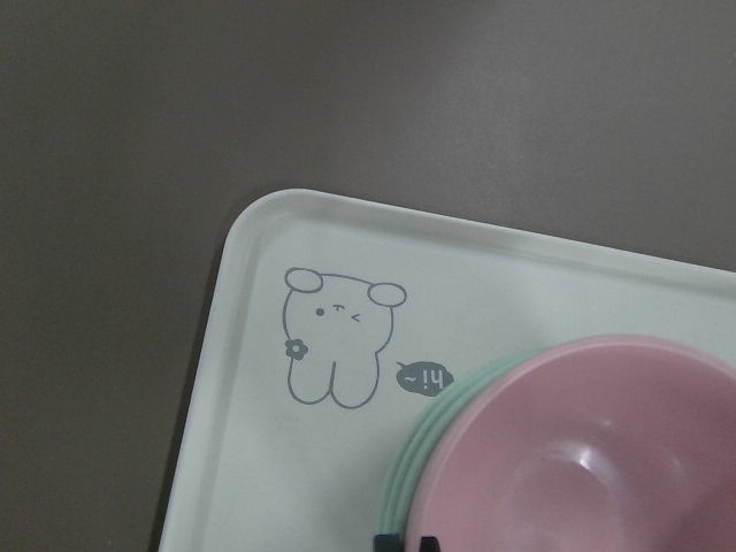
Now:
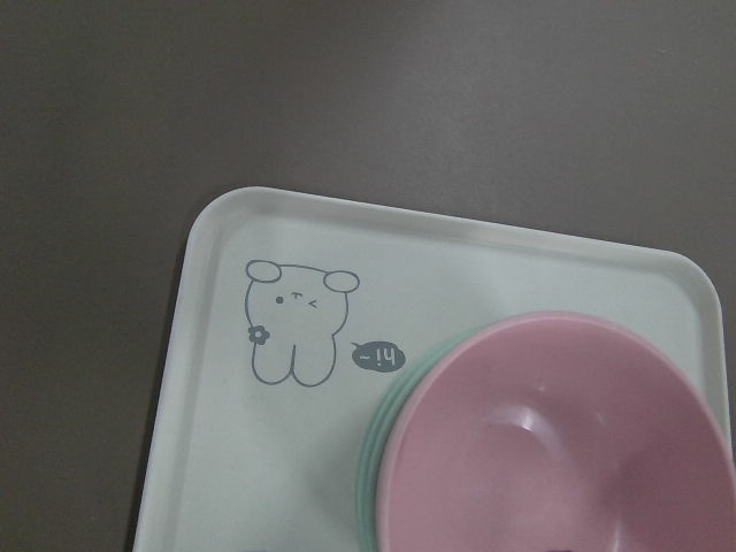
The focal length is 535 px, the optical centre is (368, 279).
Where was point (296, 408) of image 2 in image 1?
[333, 432]
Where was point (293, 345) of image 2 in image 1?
[333, 362]
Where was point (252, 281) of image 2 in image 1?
[291, 290]
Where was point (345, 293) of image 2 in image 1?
[391, 308]
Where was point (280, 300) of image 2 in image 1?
[320, 313]
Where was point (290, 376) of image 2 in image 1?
[328, 396]
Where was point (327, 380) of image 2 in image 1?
[368, 402]
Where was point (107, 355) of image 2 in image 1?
[134, 365]
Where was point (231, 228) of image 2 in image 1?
[271, 232]
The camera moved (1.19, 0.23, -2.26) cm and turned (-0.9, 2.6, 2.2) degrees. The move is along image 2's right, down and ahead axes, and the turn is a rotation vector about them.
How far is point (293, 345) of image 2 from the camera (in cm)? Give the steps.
Same point in image 1: (333, 362)
Lens distortion: small
Without the rotation = (333, 362) rotated by (0.9, -2.6, -2.2) degrees = (312, 355)
Shift in x = 312 - 293 = 19 px
Pixels from centre = 312 - 368 = -56 px
Depth = (focal length * move right - pixels from centre * move ahead) / shift = (535 * 1.19 - (-56) * (-2.26)) / 19 = (636.65 - 126.56) / 19 = 510.09 / 19 = 26.8 cm
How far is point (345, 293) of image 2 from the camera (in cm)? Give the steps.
Same point in image 1: (391, 308)
Lens distortion: small
Without the rotation = (391, 308) rotated by (0.9, -2.6, -2.2) degrees = (368, 299)
Shift in x = 368 - 345 = 23 px
Pixels from centre = 368 - 368 = 0 px
Depth = (focal length * move right - pixels from centre * move ahead) / shift = (535 * 1.19 - 0 * (-2.26)) / 23 = (636.65 - 0) / 23 = 636.65 / 23 = 27.7 cm
